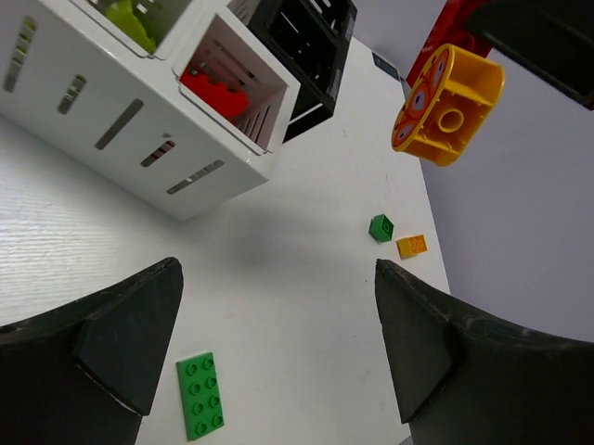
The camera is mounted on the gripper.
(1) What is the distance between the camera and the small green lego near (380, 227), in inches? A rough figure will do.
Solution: 22 in.
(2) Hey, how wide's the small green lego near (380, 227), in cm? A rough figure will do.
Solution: 4 cm.
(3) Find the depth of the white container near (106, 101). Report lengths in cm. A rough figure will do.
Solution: 22 cm.
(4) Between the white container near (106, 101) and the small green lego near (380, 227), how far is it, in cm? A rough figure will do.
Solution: 43 cm.
